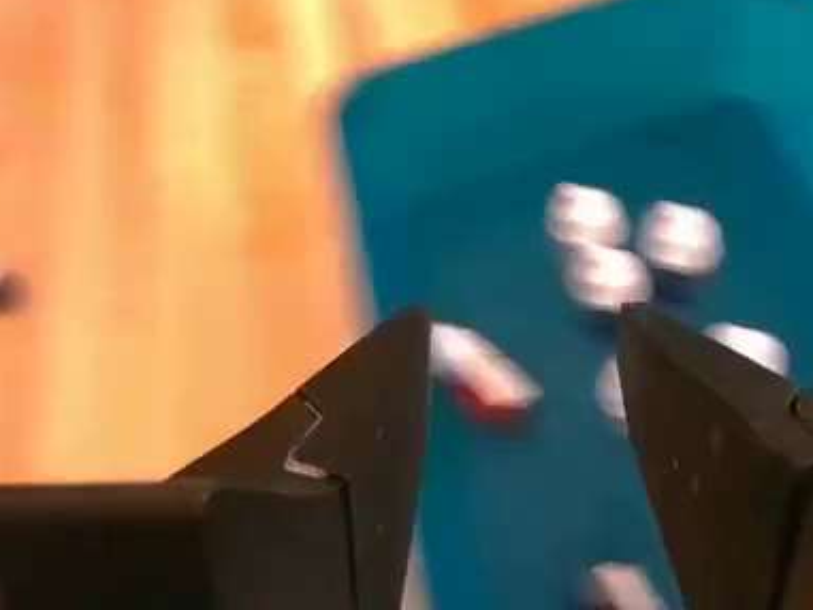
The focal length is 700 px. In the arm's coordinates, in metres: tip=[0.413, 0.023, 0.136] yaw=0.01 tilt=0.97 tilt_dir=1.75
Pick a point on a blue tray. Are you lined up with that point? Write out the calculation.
Blue tray: at (700, 94)
Where the gripper would land, going straight down: (608, 520)
Error right in the image ≈ 0.060 m
Error up in the image ≈ 0.172 m
Image right, in the arm's axes = (cos(yaw), sin(yaw)) = (cos(0.01), sin(0.01)) = (1.000, 0.010)
Image up, in the arm's axes = (-sin(yaw), cos(yaw)) = (-0.010, 1.000)
Move = error right × image right + error up × image up = 0.060 × (1.000, 0.010) + 0.172 × (-0.010, 1.000) = (0.058, 0.173) m
Goal = tip + move = (0.413, 0.023) + (0.058, 0.173) = (0.471, 0.196) m
Length of the move = √(0.058² + 0.173²) = 0.182 m
Lined up (within 0.02 m)? 0.182 ≥ 0.02, so no
